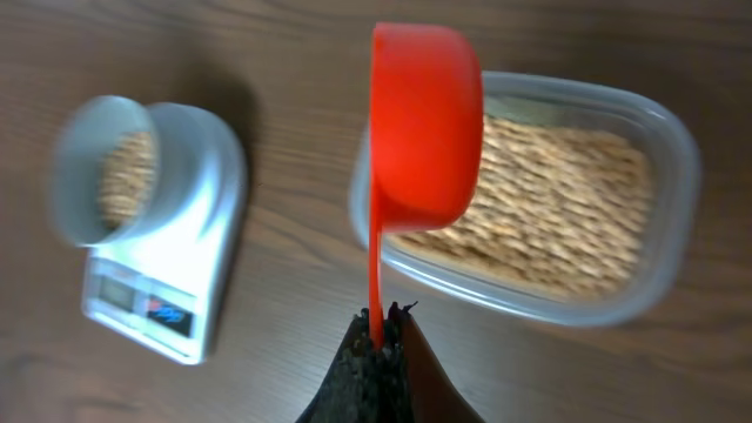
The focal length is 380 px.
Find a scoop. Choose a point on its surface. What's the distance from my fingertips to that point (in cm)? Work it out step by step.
Where the fingertips would meet: at (371, 349), depth ≈ 9.5 cm
Scoop: at (427, 89), depth ≈ 9.5 cm
Ahead = object depth − fingertip depth = 9.5 − 9.5 = 0.0 cm
Right of the fingertips ≈ 1.4 cm
Down from the fingertips ≈ -6.5 cm
Total distance = √(ahead² + right² + down²) = √(0.0² + 1.4² + (-6.5)²) = 6.6 cm
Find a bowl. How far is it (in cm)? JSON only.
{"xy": [111, 116], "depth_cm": 31.4}
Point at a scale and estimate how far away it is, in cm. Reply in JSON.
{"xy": [155, 276], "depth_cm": 34.4}
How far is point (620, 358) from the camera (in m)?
0.228
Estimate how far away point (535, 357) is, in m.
0.245
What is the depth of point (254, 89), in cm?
35.6
